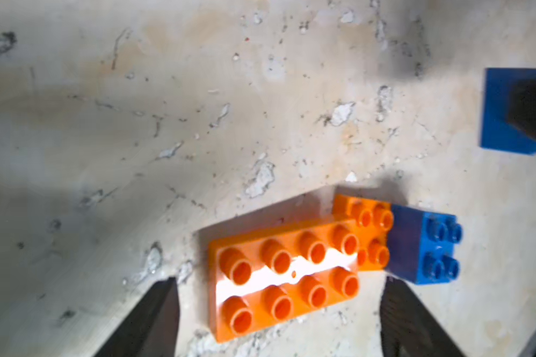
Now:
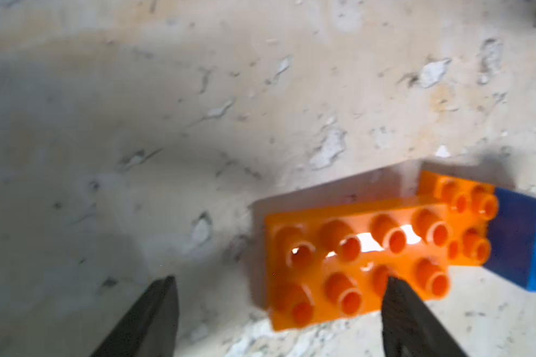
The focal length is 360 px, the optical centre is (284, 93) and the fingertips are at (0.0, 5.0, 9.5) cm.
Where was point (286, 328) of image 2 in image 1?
[228, 340]
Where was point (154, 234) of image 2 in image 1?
[111, 265]
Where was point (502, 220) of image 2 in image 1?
[397, 230]
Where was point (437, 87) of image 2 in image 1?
[346, 125]
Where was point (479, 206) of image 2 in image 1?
[380, 220]
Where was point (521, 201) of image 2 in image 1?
[410, 213]
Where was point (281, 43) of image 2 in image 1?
[222, 93]
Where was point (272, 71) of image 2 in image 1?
[214, 116]
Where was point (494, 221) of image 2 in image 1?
[391, 232]
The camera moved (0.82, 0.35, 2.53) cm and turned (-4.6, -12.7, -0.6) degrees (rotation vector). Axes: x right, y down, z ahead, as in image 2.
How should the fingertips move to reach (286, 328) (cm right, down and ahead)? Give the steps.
Match in image 1: (228, 340)
Lens distortion: small, but non-square pixels can throw off triangulation
Depth by eye ≈ 10.5 cm
Right of the camera ≈ 0.1 cm
Down from the camera ≈ 6.4 cm
From the fingertips = (right, down, depth) - fingertips = (0.1, 6.4, 10.5) - (0.0, 5.0, 9.5) = (0.1, 1.4, 1.0) cm
Would the fingertips close on that exact spot? maybe
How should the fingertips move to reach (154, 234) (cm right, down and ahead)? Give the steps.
Match in image 1: (111, 265)
Lens distortion: small
Without the rotation = (111, 265) rotated by (4.6, 12.7, 0.6) degrees = (204, 218)
Disparity in x = 204 - 154 = 50 px
Pixels from centre = 204 - 284 = -80 px
Depth = (focal length · move right - pixels from centre · move ahead) / disparity = (360 · 0.82 - (-80) · 2.53) / 50 = (295.2 - (-202.4)) / 50 = 497.6 / 50 = 10.0 cm
Right of the camera ≈ -3.6 cm
Down from the camera ≈ 3.6 cm
From the fingertips = (right, down, depth) - fingertips = (-3.6, 3.6, 10.0) - (0.0, 5.0, 9.5) = (-3.6, -1.4, 0.5) cm
Would the fingertips close on that exact spot? maybe
